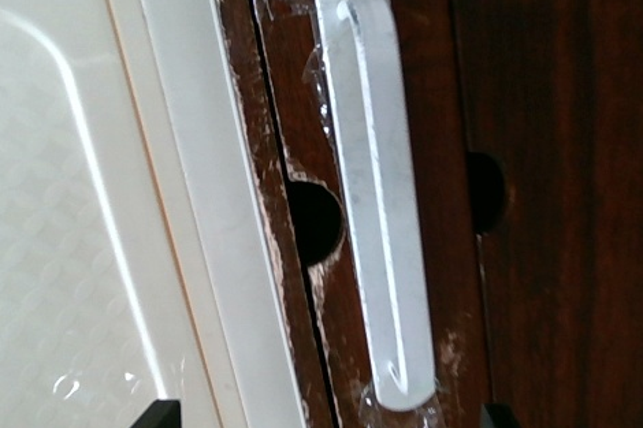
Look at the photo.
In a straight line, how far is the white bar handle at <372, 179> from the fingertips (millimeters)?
about 90 millimeters

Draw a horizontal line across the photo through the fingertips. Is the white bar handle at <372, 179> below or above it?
above

